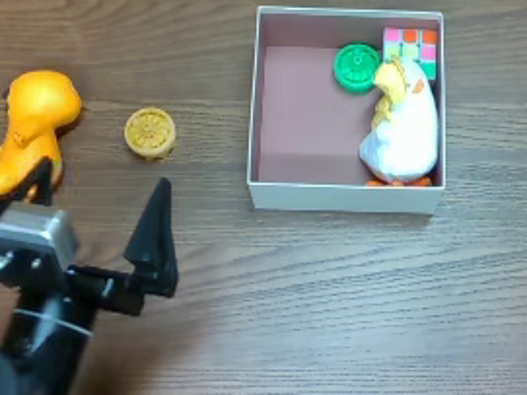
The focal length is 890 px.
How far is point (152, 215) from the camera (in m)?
0.652
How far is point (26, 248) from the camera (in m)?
0.637
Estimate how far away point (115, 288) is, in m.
0.625
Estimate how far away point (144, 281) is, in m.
0.647
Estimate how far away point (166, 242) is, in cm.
67.6
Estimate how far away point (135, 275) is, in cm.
64.0
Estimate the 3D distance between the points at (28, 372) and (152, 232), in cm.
13.0
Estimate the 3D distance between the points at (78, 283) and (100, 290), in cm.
1.8
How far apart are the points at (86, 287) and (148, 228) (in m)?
0.058
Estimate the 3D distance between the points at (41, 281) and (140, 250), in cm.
7.3
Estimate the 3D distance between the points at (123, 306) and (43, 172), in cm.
13.1
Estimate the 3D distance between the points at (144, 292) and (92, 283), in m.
0.059
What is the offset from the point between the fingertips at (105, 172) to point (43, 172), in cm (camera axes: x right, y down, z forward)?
-4.9, 0.0, 0.2
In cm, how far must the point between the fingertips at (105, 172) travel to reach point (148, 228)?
7.9
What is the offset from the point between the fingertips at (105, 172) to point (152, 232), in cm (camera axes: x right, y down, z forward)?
4.7, 4.2, -4.8
